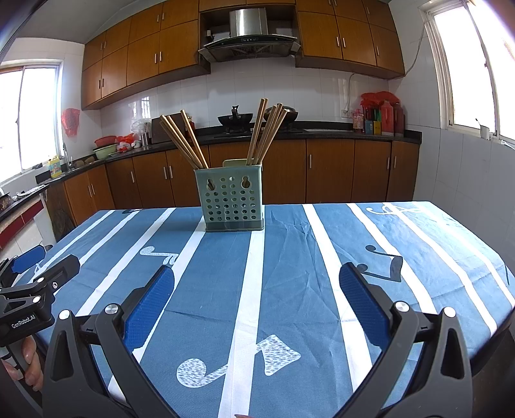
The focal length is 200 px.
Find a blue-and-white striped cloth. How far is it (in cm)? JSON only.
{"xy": [258, 332], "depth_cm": 20.9}
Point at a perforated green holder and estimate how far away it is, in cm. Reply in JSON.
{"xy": [229, 190], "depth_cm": 40.1}
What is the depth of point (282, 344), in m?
0.19
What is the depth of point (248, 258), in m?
0.35
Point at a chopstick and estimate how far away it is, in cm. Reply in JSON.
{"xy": [263, 102], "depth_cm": 30.0}
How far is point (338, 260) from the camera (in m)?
0.32
